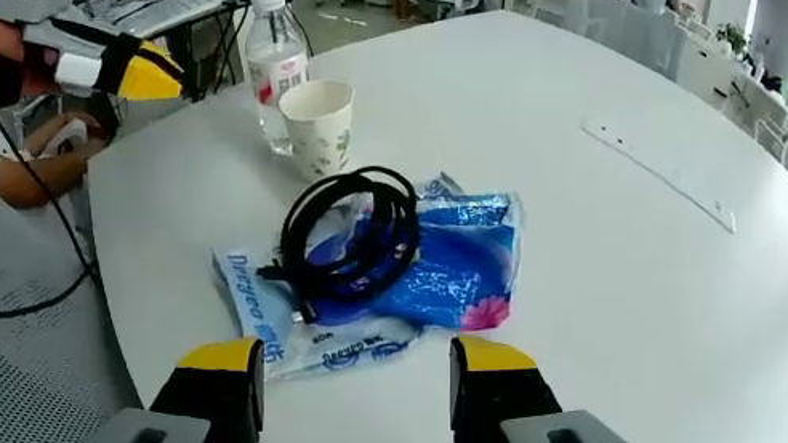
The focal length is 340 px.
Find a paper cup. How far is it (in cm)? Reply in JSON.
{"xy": [325, 127], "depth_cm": 27.9}
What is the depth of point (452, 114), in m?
0.418
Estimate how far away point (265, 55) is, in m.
0.289
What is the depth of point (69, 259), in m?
0.257
